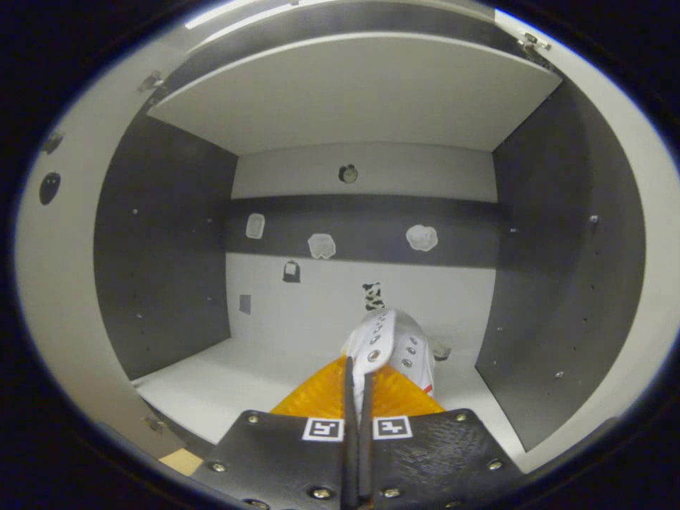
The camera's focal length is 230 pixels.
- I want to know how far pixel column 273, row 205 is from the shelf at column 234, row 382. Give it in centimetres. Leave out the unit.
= 34.7
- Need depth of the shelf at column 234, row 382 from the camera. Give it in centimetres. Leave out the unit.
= 26.7
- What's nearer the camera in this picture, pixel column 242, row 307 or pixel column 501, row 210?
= pixel column 501, row 210
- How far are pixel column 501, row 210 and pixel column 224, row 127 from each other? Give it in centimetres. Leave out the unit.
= 48.2
